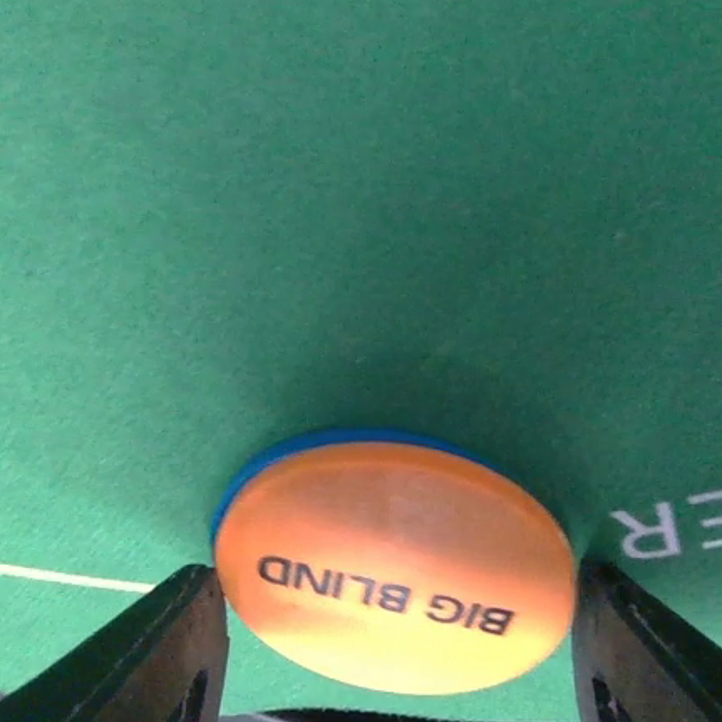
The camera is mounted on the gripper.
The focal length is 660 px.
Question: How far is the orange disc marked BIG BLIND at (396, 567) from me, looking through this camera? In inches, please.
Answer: 3.3 in

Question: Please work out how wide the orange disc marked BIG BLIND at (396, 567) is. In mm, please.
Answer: 48 mm

